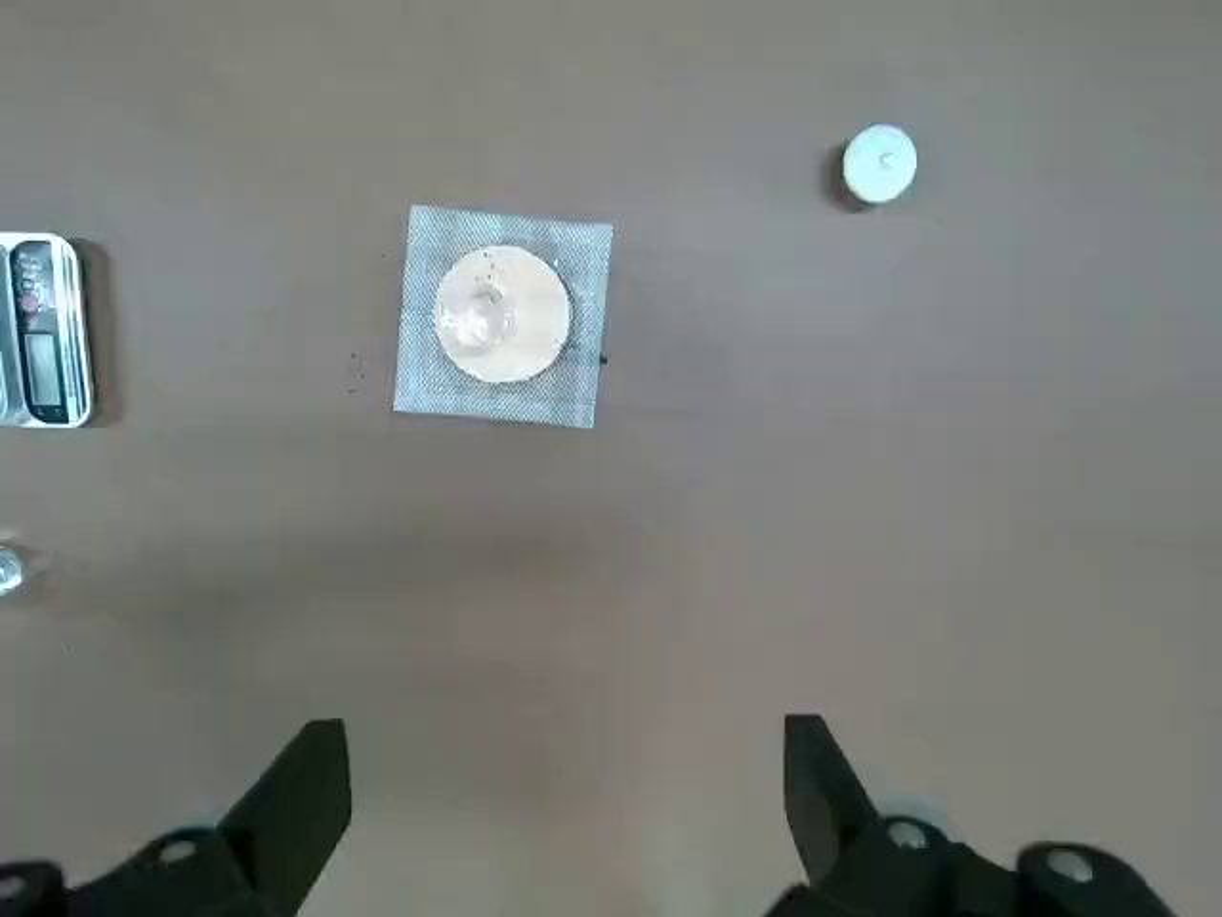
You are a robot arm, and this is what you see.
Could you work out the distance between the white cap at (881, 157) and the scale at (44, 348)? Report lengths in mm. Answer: Approximately 645 millimeters.
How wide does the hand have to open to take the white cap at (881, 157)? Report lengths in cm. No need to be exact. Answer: 5 centimeters or so.
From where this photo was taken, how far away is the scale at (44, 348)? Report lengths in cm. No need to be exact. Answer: Estimated at 57 centimeters.
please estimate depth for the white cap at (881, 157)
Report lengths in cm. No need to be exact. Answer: Maybe 52 centimeters.
